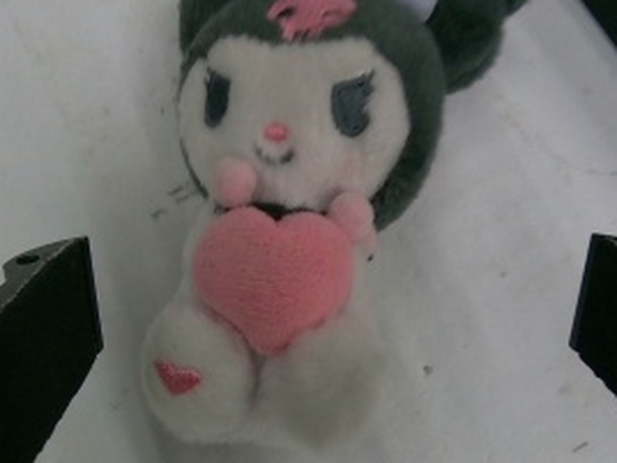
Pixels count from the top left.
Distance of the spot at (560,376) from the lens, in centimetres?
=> It's about 14.0 cm away.
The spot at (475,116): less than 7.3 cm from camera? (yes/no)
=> no
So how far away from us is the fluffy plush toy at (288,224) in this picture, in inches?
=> Roughly 3.5 in.
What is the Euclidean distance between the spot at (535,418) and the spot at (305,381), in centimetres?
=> Straight line: 8.5 cm.
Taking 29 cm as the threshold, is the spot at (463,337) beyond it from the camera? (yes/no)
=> no
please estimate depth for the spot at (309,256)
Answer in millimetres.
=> It's 85 mm away.
